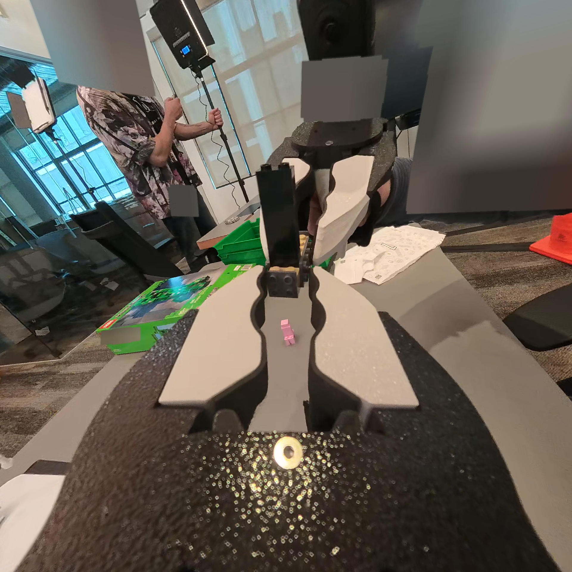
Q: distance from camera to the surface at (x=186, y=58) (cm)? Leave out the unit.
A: 143.4
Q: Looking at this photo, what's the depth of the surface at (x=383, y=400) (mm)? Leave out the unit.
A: 64
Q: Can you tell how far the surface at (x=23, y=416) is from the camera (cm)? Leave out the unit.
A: 159.9
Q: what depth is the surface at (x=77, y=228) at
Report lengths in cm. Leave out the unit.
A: 334.4
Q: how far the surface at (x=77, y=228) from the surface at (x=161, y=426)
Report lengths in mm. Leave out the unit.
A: 4443
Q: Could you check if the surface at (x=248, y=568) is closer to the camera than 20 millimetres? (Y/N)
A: N.
